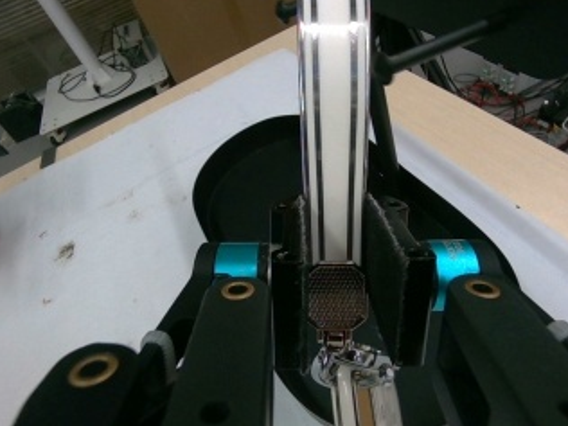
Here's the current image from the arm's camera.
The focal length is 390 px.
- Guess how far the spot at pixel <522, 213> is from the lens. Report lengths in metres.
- 0.275 m
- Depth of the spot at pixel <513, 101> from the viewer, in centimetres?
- 128.3 cm
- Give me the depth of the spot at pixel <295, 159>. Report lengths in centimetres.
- 37.4 cm
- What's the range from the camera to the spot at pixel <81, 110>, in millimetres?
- 1861 mm
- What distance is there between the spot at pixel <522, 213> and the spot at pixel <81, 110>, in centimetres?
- 200.3 cm
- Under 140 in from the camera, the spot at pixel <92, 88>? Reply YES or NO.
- YES
